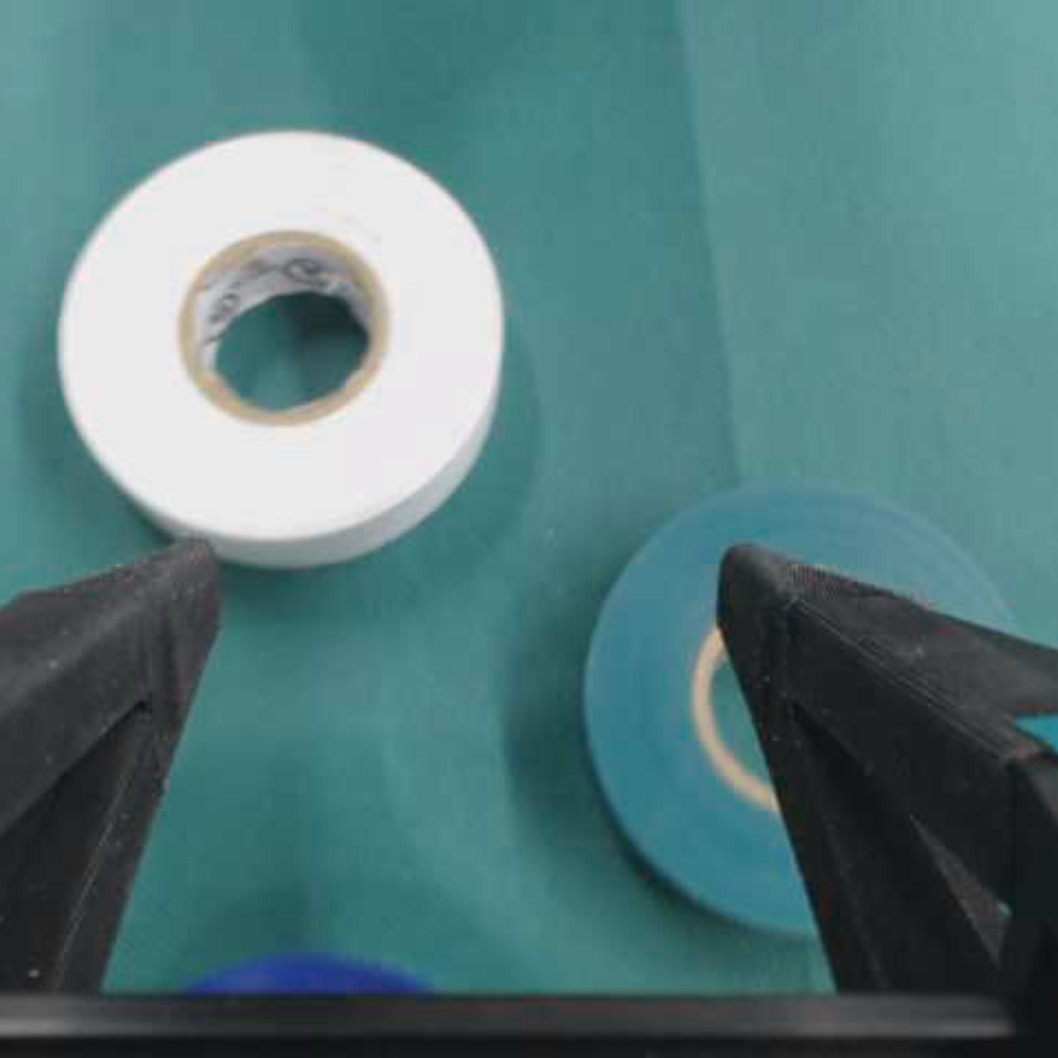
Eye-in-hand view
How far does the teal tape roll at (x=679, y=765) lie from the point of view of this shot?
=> Approximately 8.7 inches.
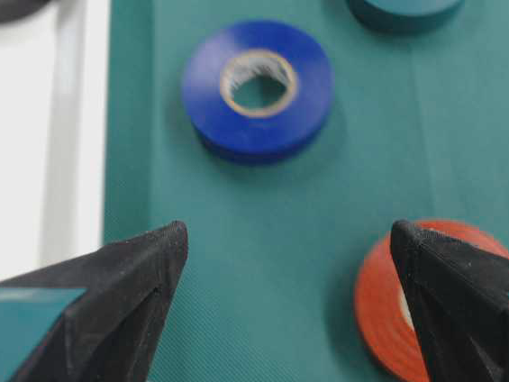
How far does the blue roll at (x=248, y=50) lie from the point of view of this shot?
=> Approximately 11.5 inches.
